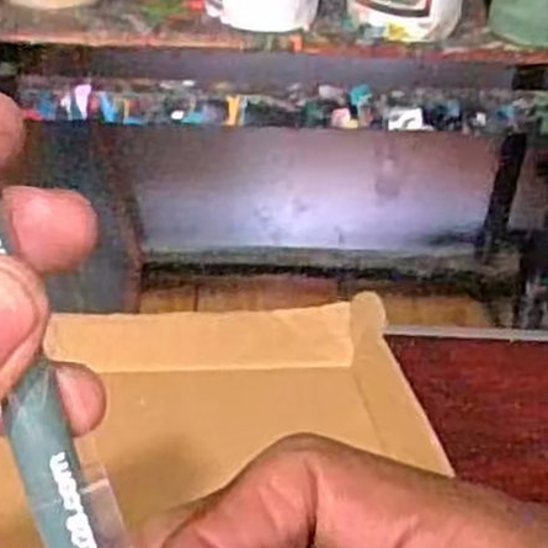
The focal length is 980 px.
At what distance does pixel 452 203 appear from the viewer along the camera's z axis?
1.630 meters

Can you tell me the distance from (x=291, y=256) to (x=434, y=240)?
0.790 feet

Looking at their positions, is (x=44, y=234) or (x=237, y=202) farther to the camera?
(x=237, y=202)

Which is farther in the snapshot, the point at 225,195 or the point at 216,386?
the point at 225,195

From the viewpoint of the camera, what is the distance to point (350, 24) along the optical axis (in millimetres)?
895

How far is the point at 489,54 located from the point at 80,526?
0.784m

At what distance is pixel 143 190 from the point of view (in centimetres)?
156.5

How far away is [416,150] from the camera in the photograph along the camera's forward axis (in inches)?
62.64

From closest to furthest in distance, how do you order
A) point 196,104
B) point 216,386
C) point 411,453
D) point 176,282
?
point 411,453
point 216,386
point 196,104
point 176,282

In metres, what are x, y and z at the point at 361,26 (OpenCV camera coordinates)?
(0.080, -0.226, 0.883)

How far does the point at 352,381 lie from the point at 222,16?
399 millimetres

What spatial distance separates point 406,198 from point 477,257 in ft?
0.524

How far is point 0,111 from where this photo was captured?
15.9 cm

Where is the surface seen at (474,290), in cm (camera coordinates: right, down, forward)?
(30.6, 2.3, 152.9)

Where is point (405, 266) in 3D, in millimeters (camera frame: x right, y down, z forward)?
(222, -14, 1682)

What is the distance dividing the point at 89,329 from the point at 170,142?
3.010 ft

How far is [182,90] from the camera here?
0.794m

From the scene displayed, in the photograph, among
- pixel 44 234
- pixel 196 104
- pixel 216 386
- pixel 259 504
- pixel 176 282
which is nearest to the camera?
pixel 44 234

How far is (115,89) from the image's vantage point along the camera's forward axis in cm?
78.9

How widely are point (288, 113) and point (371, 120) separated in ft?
0.229

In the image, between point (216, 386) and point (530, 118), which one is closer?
point (216, 386)

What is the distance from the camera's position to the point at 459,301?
1.530 meters

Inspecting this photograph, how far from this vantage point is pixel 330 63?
853mm
